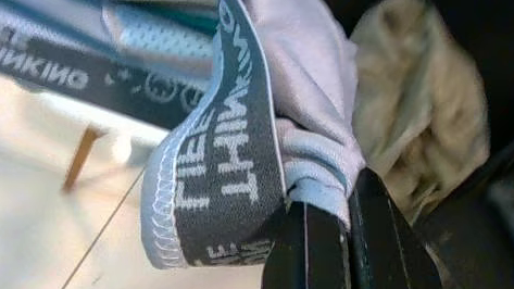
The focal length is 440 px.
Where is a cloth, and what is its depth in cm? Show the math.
Pixel: (420, 116)
Opposite edges: (358, 24), (465, 177)
Size in the image = √((465 - 358)² + (177 - 24)²) = 187 px
Actual size ≈ 38.5 cm
Distance from the camera = focal length × actual size / size in the image = 440 × 38.5 / 187 = 90.6 cm
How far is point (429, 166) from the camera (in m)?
0.89
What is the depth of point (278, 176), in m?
0.09
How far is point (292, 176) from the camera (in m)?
0.09
